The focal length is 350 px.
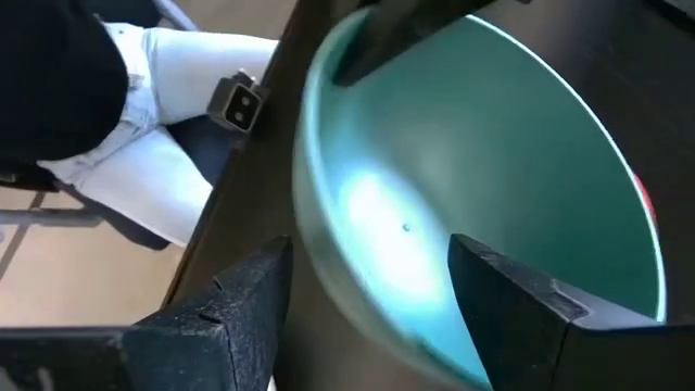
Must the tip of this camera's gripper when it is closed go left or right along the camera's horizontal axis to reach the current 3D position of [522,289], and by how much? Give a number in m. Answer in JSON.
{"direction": "right", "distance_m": 0.025}

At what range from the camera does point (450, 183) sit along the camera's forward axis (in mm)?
201

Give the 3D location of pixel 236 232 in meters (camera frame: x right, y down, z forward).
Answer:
(-0.121, 0.041, 0.387)

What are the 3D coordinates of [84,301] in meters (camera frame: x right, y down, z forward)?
(-1.162, 0.471, 1.551)

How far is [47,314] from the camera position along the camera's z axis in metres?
1.606

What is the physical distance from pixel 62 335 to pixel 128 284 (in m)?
1.751

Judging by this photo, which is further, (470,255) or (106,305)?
(106,305)

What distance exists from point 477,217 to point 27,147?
80.0cm

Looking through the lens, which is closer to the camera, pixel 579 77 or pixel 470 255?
pixel 470 255

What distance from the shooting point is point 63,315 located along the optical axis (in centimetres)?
157.3

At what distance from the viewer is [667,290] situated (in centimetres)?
25.8

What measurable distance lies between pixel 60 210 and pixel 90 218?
0.241 ft

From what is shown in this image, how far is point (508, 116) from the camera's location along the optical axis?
0.197 metres

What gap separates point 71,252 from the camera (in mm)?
1647

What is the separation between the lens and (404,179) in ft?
0.637

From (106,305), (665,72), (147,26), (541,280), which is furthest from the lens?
(106,305)

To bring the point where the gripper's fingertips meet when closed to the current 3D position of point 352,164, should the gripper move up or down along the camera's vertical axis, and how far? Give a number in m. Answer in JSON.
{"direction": "up", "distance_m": 0.034}

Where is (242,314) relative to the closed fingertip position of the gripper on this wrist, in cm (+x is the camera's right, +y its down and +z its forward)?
(-3.0, 0.3, -4.4)

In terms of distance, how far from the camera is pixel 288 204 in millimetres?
374

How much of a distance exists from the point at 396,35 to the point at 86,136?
2.549 feet

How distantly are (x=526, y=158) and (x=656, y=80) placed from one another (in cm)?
19.7

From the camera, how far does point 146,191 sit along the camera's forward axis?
0.749 meters

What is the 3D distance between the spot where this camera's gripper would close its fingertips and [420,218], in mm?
89

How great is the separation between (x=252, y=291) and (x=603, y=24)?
389 mm

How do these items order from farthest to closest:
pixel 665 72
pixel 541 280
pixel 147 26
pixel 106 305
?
1. pixel 106 305
2. pixel 147 26
3. pixel 665 72
4. pixel 541 280

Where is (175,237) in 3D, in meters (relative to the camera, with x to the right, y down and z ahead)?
(-0.363, 0.090, 0.748)

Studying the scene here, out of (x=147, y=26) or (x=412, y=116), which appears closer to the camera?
(x=412, y=116)
